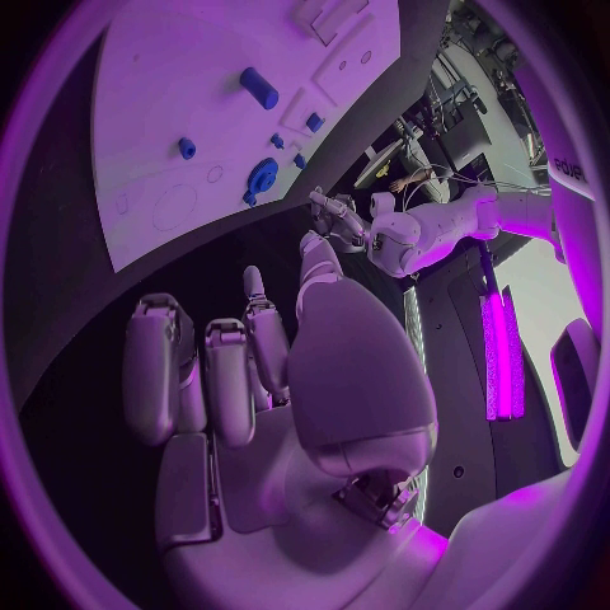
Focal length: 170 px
- the depth at the spot at pixel (417, 339) in feet? Number only.
= 5.8
- Camera-wise, the spot at pixel (379, 151) or the spot at pixel (445, 290), which is closer?
= spot at pixel (379, 151)
- Quick check: how far is the spot at pixel (411, 313) from the spot at pixel (439, 278) in feet? Number only.
= 2.1
